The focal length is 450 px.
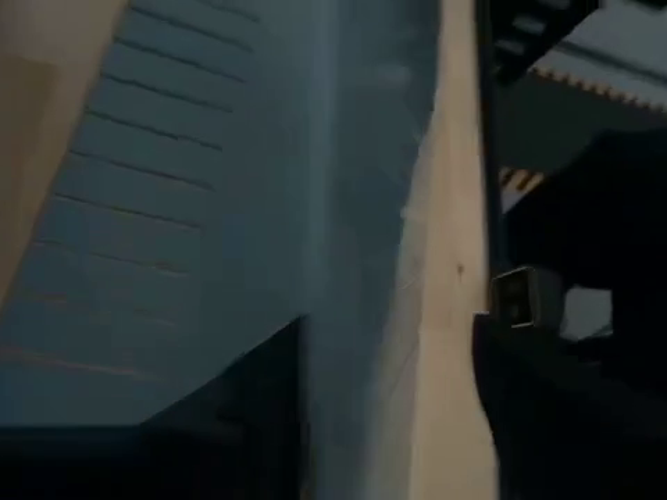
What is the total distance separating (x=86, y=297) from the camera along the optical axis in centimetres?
27.7

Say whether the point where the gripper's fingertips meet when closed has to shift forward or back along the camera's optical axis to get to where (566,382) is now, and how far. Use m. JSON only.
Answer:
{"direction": "back", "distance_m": 0.041}

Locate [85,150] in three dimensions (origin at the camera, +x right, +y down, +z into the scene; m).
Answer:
(-0.163, -0.066, 0.305)

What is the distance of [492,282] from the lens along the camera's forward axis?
1.152 ft

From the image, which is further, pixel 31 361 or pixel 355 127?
pixel 355 127

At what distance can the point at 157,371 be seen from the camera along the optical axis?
274mm

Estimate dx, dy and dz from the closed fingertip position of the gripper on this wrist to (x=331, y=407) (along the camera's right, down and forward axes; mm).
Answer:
(-17, 84, 187)

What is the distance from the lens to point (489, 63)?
0.434 meters

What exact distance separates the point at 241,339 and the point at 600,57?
2065mm

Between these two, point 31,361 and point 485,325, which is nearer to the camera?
point 485,325

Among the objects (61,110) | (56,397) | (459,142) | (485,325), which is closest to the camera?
(485,325)

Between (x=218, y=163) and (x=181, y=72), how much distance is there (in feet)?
0.258

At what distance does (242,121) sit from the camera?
343 mm

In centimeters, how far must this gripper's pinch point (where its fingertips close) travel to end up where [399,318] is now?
22.4

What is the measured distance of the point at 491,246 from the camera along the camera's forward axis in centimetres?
36.7

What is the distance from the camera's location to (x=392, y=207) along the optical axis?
1.164ft

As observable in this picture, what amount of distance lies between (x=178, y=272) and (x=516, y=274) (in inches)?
9.30

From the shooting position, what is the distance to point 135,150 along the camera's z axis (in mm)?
314

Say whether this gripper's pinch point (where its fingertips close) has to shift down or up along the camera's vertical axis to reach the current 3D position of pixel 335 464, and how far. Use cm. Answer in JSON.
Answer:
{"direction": "down", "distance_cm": 11.7}

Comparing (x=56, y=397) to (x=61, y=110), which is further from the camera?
(x=61, y=110)

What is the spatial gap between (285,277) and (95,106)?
0.175 metres

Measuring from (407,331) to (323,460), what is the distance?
0.346 ft

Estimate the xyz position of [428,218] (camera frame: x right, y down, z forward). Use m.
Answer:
(0.077, -0.025, 0.361)

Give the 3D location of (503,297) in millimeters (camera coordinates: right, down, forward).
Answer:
(129, 36, 333)

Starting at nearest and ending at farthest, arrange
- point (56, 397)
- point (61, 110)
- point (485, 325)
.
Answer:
1. point (485, 325)
2. point (56, 397)
3. point (61, 110)

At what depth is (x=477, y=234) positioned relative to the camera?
367 mm

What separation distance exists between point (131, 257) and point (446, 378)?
0.231m
